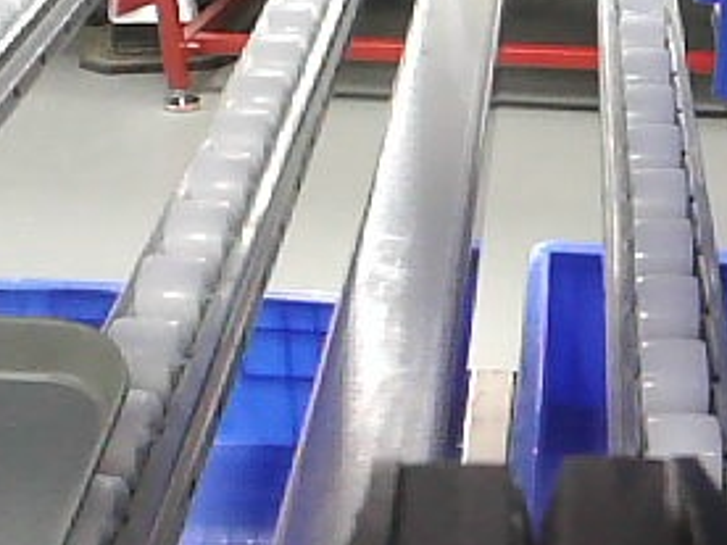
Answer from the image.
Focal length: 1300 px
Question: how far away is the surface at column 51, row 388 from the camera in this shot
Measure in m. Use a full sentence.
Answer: The surface at column 51, row 388 lies at roughly 0.406 m from the camera.

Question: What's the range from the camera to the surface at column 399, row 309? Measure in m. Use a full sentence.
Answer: Looking through the camera, the surface at column 399, row 309 is about 0.456 m away.

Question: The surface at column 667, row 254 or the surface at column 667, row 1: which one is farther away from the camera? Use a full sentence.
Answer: Checking the surface at column 667, row 254 against the surface at column 667, row 1, the farther from the camera turns out to be the surface at column 667, row 1.

